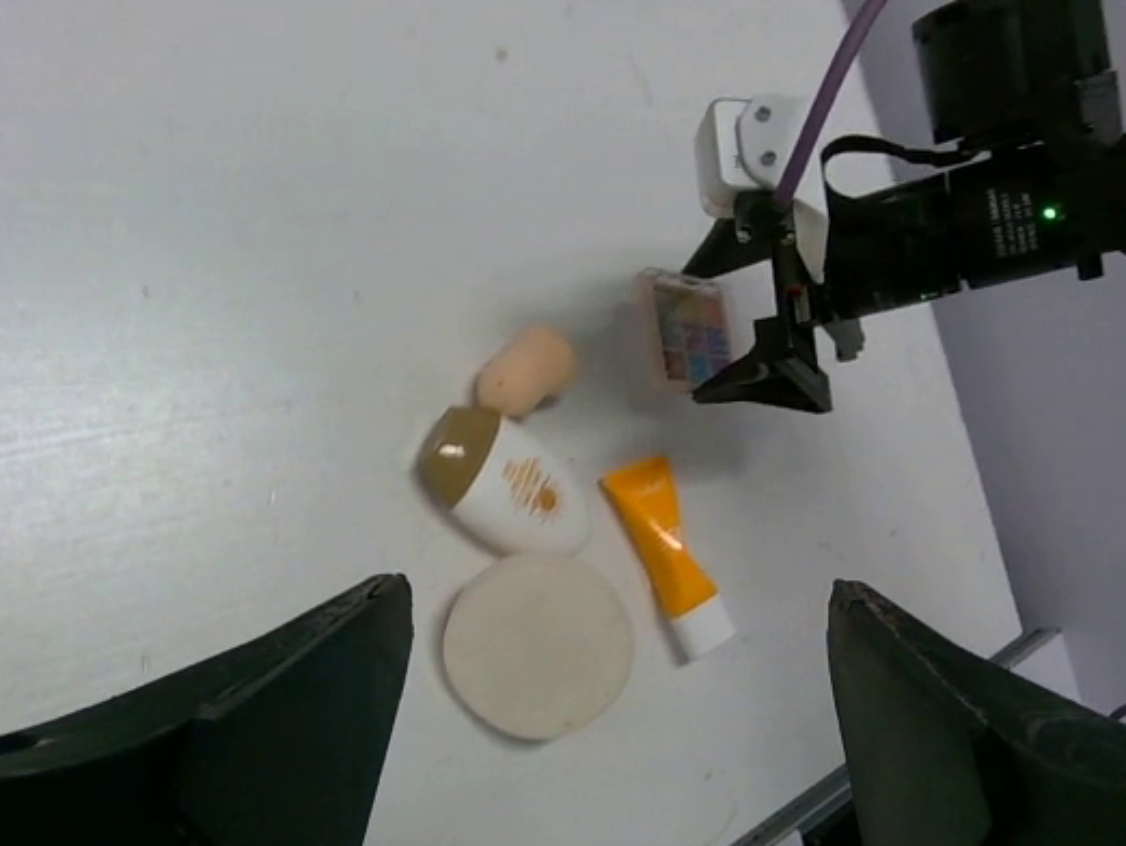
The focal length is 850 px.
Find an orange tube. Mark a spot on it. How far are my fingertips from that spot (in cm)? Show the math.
Where the fingertips would meet: at (615, 596), depth ≈ 14.9 cm
Orange tube: at (667, 553), depth ≈ 47.4 cm
Forward = object depth − fingertip depth = 47.4 − 14.9 = 32.5 cm
Right of the fingertips ≈ 1.8 cm
Down from the fingertips ≈ 1.3 cm
Distance = √(forward² + right² + down²) = √(32.5² + 1.8² + 1.3²) = 32.6 cm
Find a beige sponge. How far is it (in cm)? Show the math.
Pixel: (523, 370)
Edges: (490, 408), (568, 336)
Apparent size = √((568 − 490)² + (408 − 336)²) = 106 px
Actual size ≈ 5.6 cm
Distance from the camera = focal length × actual size ÷ apparent size = 850 × 5.6 ÷ 106 = 44.9 cm
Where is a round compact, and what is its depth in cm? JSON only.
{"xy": [538, 646], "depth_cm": 39.2}
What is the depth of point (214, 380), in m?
0.36
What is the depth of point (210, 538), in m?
0.35
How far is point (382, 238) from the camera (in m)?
0.42
